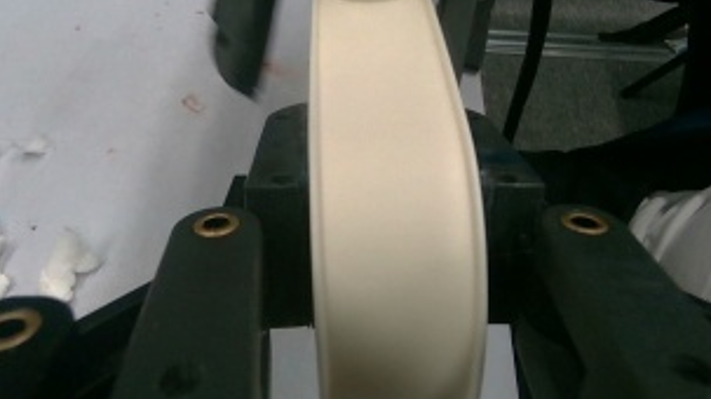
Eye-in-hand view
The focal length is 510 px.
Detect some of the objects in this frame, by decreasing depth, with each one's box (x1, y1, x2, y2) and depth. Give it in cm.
- crumpled white tissue: [16, 134, 52, 157], 25.0 cm
- crumpled white tissue: [40, 228, 101, 300], 21.4 cm

